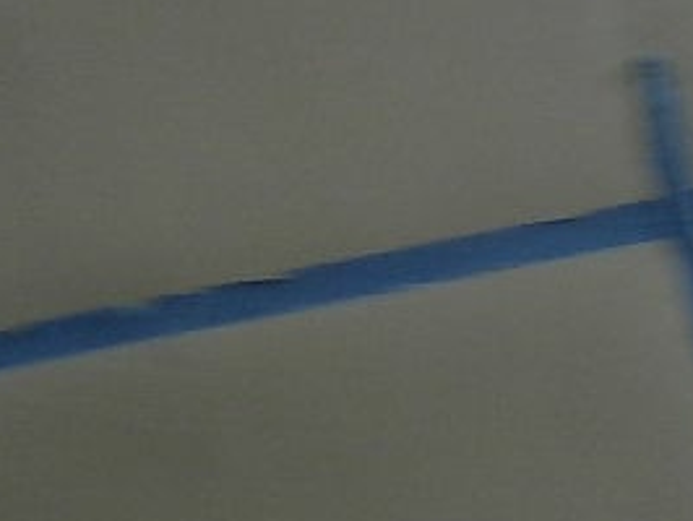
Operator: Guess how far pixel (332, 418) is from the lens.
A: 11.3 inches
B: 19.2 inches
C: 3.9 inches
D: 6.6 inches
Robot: A
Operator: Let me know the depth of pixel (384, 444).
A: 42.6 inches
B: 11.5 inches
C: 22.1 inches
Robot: B
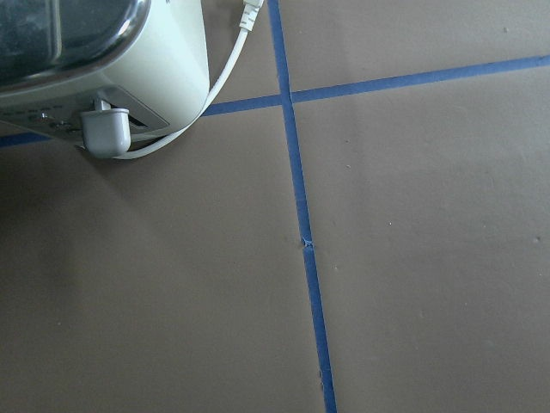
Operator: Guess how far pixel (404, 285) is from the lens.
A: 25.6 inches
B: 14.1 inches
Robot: B
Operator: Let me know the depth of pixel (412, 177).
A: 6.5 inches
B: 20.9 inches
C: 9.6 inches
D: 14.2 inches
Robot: D
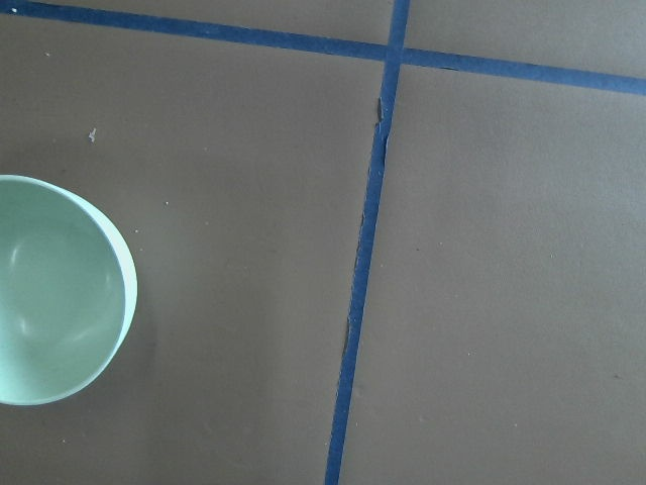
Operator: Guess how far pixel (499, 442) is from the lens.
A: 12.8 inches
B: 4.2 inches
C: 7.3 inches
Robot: A
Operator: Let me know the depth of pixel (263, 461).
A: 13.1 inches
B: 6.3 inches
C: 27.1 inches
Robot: A
